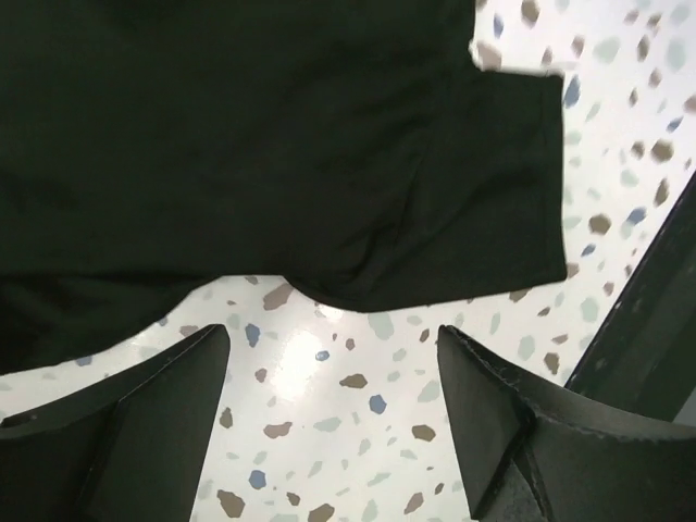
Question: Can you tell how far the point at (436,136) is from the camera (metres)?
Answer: Looks like 0.272 m.

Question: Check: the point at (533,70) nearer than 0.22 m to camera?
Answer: No.

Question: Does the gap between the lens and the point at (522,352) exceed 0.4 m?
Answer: No.

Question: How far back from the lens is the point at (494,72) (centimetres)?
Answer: The point at (494,72) sits about 27.3 cm away.

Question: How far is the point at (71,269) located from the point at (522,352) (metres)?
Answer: It comes to 0.310 m.

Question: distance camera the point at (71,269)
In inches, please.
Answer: Around 9.6 in.

